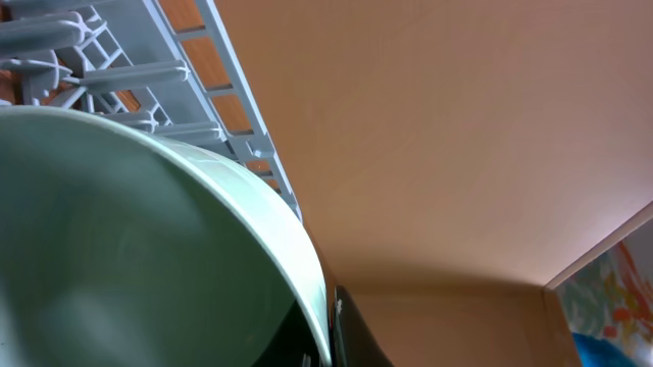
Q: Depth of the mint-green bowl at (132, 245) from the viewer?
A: About 112 mm.
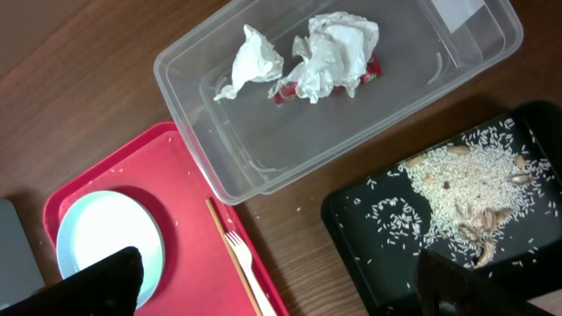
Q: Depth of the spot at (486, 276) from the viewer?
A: About 333 mm.
